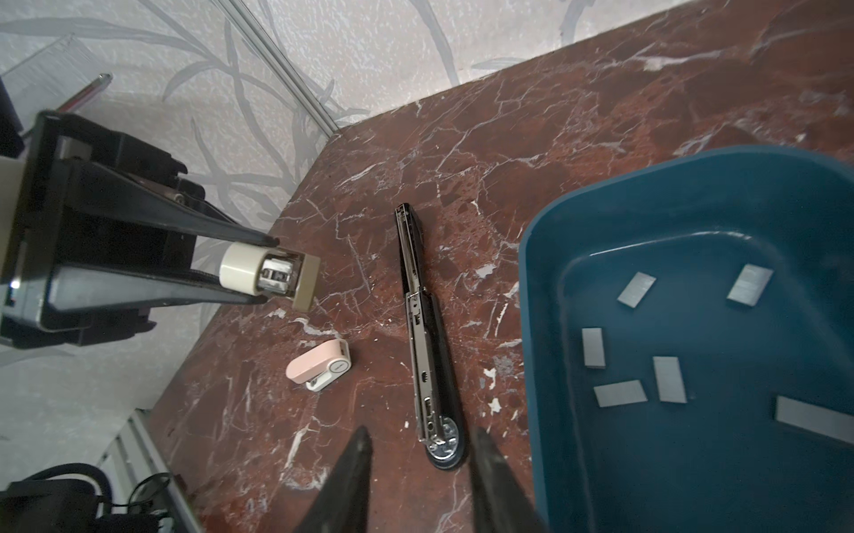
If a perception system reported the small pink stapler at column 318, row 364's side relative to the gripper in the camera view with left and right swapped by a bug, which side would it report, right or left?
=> right
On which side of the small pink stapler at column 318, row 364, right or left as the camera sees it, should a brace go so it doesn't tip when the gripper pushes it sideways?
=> left
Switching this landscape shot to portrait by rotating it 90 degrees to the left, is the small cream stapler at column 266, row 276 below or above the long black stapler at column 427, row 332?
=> below
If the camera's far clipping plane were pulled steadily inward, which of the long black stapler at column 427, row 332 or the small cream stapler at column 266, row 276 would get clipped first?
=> the long black stapler
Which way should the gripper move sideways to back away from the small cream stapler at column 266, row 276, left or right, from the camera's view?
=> right
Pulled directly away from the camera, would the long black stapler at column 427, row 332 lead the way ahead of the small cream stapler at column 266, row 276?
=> yes
